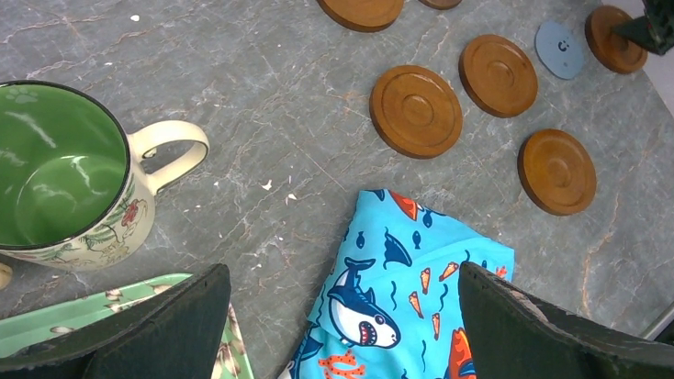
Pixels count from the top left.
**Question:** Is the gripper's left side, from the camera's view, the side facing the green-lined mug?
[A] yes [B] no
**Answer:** [A] yes

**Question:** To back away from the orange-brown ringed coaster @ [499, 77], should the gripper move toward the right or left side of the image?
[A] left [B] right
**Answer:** [A] left

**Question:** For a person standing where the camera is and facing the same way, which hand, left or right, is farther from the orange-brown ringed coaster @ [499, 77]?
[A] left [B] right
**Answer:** [A] left

